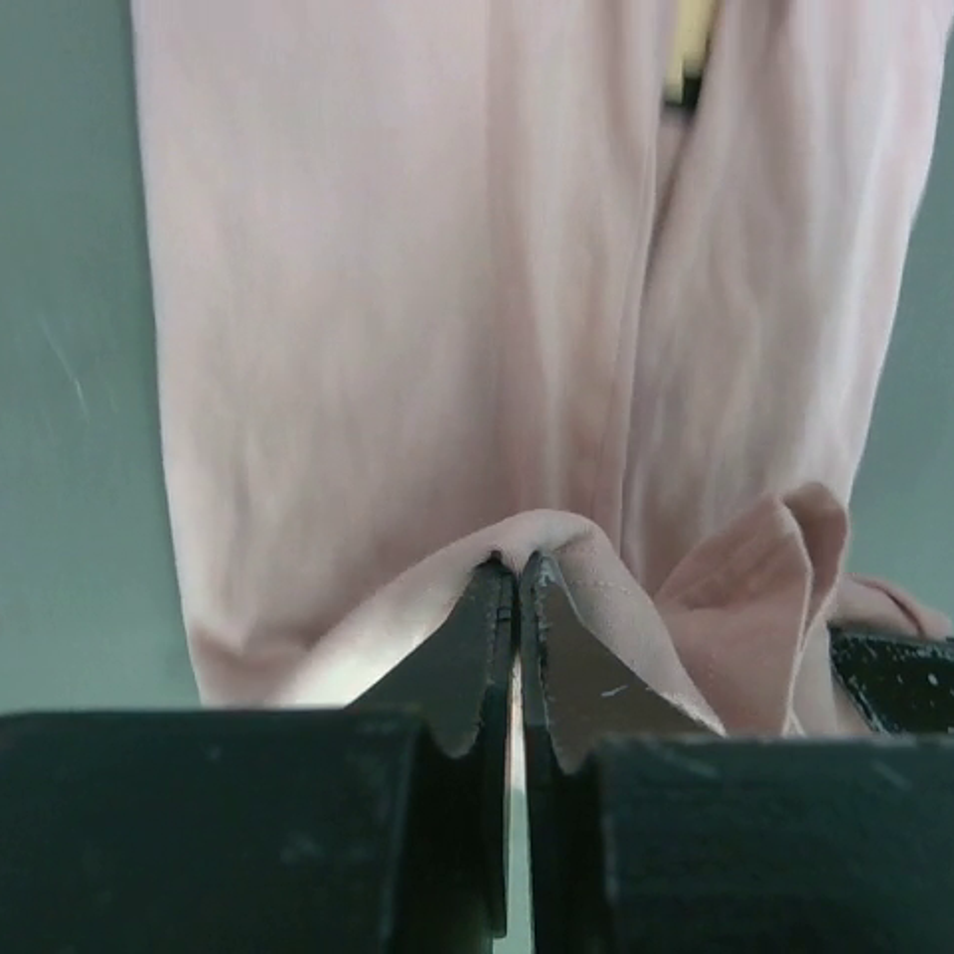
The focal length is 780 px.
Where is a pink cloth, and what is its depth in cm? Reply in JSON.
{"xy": [483, 307], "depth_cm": 21.1}
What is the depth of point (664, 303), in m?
0.226
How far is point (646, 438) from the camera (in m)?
0.240
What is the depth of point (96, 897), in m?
0.030
